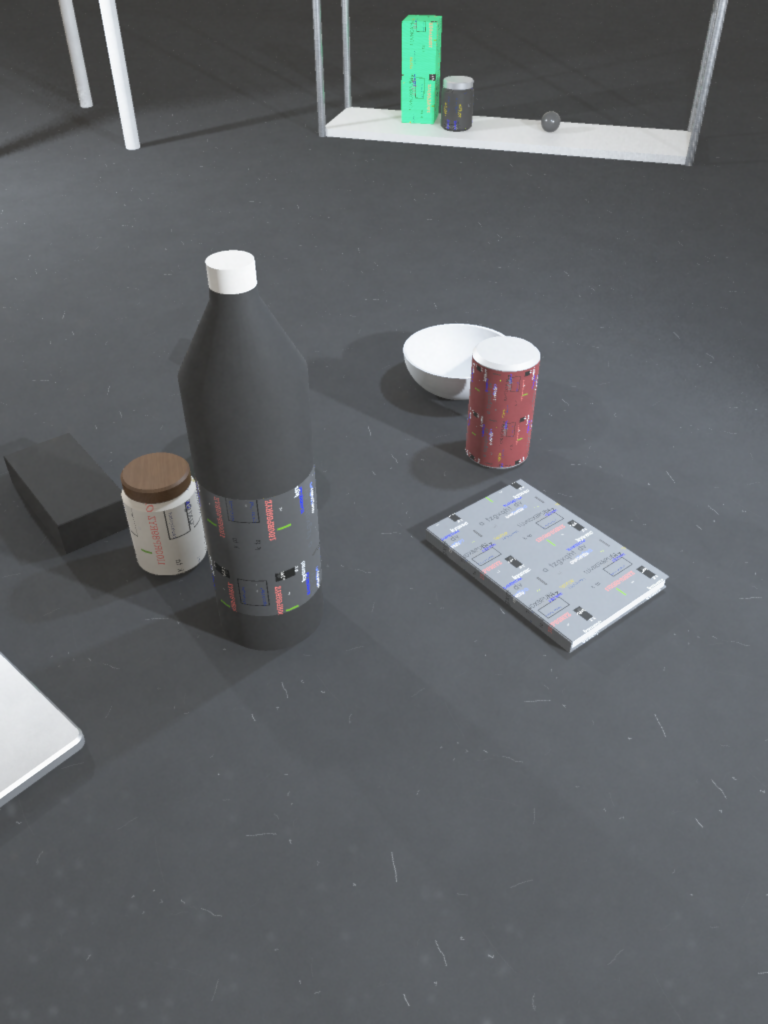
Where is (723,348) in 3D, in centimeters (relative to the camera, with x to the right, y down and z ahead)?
(43.1, -20.8, 109.4)

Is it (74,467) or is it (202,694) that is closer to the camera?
(202,694)

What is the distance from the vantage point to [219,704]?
0.657 metres

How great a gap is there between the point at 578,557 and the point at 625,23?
8.868 feet

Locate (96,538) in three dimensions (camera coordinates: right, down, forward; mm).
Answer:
(-268, 25, 803)

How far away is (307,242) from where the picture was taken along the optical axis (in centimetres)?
137.3

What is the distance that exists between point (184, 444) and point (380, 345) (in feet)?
1.007

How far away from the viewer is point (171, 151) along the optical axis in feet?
5.746

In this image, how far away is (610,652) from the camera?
0.696m

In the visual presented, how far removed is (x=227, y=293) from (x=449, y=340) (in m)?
0.547

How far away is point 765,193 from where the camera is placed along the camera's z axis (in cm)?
154.4

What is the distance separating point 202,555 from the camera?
2.544 ft

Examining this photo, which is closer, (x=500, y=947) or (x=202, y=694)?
(x=500, y=947)

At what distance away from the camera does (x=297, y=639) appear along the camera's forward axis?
702mm

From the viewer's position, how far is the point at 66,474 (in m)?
0.830

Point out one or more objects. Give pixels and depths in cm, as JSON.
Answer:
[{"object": "bottle", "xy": [253, 462], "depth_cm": 58.2}, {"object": "bowl", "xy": [444, 358], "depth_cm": 104.8}]

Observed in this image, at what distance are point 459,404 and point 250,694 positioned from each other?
1.515ft

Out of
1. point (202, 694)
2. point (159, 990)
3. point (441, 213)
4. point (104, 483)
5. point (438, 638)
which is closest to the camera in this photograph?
point (159, 990)
